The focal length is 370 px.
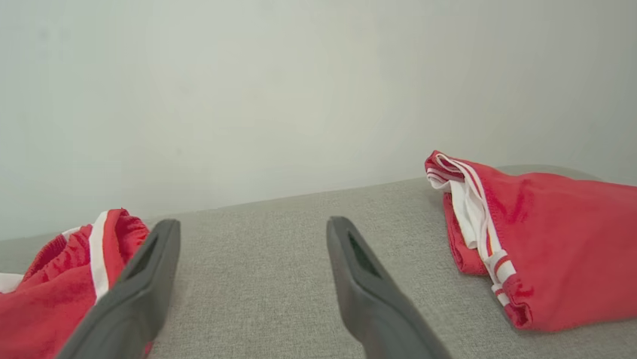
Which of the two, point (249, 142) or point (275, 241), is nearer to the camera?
point (275, 241)

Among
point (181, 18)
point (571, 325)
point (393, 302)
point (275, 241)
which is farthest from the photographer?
point (181, 18)

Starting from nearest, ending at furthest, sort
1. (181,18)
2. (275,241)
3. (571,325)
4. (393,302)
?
1. (393,302)
2. (571,325)
3. (275,241)
4. (181,18)

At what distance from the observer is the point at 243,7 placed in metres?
0.527

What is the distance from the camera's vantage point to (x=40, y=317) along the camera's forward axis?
0.609 feet

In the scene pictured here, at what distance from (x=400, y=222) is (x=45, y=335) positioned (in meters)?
0.302

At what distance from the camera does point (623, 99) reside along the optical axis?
62.5cm

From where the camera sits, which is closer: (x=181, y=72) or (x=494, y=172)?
(x=494, y=172)

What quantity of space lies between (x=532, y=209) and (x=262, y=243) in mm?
232

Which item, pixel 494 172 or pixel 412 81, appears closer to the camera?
pixel 494 172

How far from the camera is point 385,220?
376 mm

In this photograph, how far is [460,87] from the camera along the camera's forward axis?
594 mm

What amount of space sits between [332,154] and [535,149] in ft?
1.054

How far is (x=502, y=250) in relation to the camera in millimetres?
286

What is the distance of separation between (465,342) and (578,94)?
0.532 meters

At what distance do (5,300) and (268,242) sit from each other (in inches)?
8.50

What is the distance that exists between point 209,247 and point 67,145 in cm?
38.5

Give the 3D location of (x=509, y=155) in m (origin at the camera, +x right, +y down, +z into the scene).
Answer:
(0.300, -0.036, 0.638)

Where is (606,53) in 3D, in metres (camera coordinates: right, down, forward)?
(0.412, -0.180, 0.599)

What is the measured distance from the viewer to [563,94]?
614 millimetres

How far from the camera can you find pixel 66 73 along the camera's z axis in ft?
1.722

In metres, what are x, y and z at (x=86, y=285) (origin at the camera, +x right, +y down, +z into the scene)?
(-0.144, 0.065, 0.206)

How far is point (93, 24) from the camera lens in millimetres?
510
